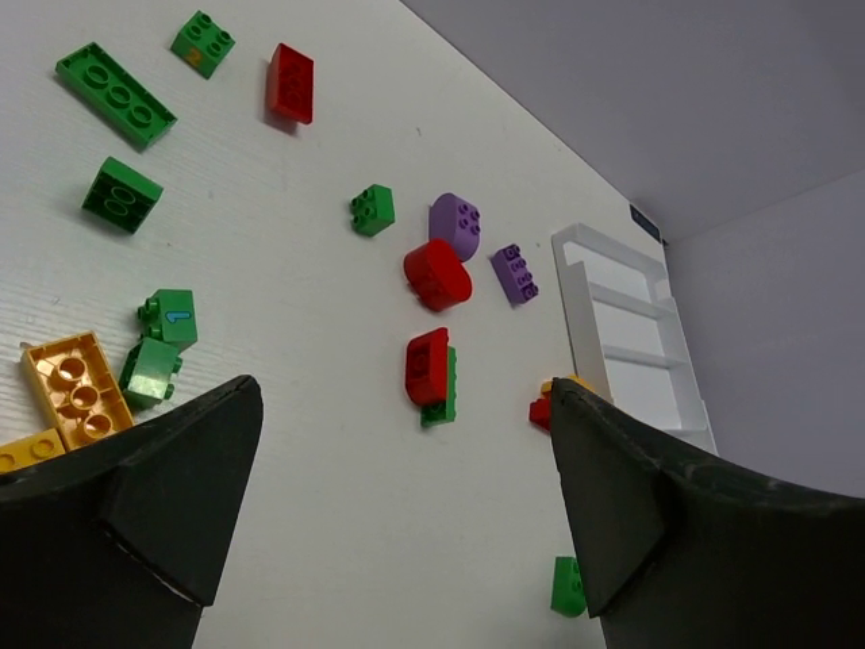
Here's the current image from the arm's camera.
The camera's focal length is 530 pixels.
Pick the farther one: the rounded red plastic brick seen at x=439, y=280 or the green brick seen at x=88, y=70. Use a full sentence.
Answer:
Checking the rounded red plastic brick seen at x=439, y=280 against the green brick seen at x=88, y=70, the farther from the camera turns out to be the rounded red plastic brick.
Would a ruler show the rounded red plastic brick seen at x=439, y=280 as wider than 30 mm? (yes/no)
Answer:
Yes.
